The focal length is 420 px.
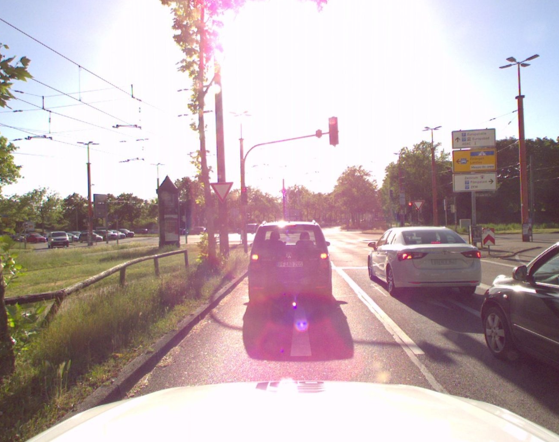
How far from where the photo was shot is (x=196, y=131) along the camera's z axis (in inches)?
501

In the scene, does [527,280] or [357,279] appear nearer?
[527,280]

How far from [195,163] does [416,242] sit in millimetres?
6995

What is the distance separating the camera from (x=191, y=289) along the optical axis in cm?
840

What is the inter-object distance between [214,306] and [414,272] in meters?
3.93

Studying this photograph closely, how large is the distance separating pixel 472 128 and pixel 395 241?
16222 millimetres

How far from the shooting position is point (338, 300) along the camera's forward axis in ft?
27.4

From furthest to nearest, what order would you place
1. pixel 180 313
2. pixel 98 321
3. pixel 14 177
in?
1. pixel 14 177
2. pixel 180 313
3. pixel 98 321

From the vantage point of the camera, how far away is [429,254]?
816 cm

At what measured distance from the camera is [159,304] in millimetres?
7251

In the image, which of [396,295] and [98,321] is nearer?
[98,321]

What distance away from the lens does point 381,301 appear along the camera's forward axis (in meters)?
8.18

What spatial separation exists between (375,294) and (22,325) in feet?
22.3

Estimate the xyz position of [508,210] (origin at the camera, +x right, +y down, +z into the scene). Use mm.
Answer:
(35769, -1567, 64637)

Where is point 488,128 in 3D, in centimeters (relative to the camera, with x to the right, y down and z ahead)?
(1099, -478, 2182)

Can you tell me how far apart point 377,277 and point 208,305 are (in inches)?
230

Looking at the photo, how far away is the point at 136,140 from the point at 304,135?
10.0 metres

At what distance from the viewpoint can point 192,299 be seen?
783 cm

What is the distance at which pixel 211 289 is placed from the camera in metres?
9.21

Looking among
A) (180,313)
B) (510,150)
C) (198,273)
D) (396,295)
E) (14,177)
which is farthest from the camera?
(510,150)

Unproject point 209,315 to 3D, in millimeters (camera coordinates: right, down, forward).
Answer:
(-1199, 1613, 7174)

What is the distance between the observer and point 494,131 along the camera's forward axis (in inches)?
857

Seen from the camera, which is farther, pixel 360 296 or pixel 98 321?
pixel 360 296
